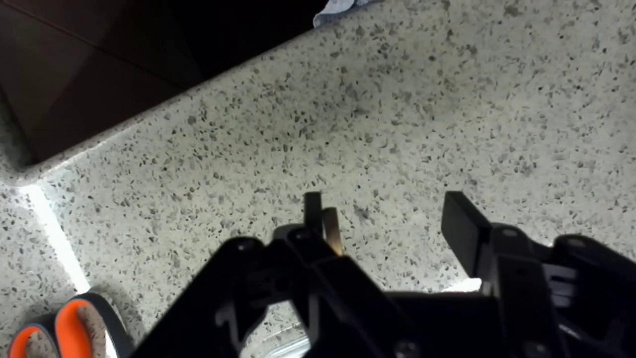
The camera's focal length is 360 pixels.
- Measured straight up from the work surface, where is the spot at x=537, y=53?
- 0 millimetres
